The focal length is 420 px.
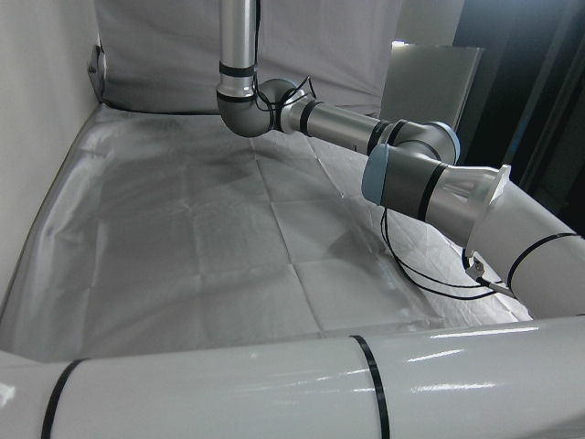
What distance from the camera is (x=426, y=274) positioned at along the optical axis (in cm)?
84.2

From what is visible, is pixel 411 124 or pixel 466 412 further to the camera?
pixel 411 124

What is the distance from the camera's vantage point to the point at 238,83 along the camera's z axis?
0.937m

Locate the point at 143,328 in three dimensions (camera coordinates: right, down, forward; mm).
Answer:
(-239, 175, 673)

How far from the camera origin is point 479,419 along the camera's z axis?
0.366 metres

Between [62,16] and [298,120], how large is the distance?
0.589 metres

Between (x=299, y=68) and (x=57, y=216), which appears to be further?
(x=299, y=68)

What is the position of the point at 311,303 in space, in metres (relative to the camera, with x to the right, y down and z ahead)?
(0.031, 0.151, 0.755)

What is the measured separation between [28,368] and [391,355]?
323 millimetres

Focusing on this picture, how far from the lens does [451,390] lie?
0.374m

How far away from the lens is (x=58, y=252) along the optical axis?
76.7 cm

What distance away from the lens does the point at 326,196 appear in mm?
1043

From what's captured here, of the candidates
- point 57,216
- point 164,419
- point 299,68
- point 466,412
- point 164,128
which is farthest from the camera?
point 299,68

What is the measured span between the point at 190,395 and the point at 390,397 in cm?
17.1

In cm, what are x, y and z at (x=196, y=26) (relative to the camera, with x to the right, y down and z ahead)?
(-30.5, -60.2, 131.5)

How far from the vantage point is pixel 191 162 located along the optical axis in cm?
110.2

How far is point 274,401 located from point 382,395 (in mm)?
95

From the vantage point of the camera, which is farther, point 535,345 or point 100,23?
point 100,23

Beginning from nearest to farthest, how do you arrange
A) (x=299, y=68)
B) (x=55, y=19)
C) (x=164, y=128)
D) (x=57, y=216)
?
(x=57, y=216) → (x=55, y=19) → (x=164, y=128) → (x=299, y=68)

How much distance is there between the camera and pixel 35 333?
2.089 ft

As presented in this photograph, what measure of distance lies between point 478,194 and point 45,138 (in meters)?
0.828

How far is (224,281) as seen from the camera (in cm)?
77.7

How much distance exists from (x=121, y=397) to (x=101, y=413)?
0.018 meters
